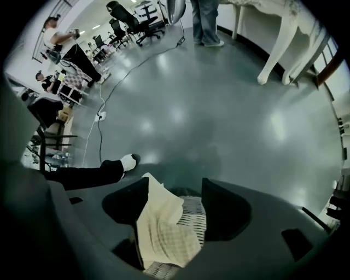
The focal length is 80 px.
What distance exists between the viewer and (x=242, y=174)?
0.36 m

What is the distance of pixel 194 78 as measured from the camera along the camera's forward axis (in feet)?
1.85

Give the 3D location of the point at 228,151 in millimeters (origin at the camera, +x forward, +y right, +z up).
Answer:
(412, 297, -75)

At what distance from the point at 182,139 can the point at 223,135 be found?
0.24 m

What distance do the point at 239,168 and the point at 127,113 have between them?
0.94m

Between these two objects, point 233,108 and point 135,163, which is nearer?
point 233,108

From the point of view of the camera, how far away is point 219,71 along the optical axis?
0.52 m

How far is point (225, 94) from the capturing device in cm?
47.3

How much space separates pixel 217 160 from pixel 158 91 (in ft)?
2.18

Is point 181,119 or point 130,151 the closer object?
point 181,119

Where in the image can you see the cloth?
(164, 232)

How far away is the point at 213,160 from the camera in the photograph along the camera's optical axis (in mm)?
426

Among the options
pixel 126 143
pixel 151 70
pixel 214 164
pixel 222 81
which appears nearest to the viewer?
pixel 214 164

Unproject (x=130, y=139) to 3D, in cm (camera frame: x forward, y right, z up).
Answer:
(62.0, -35.9, -1.1)

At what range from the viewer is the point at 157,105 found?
60.5 cm

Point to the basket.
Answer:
(192,214)

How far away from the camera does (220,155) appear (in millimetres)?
421

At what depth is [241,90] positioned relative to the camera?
44.5 centimetres

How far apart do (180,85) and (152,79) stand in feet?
1.03
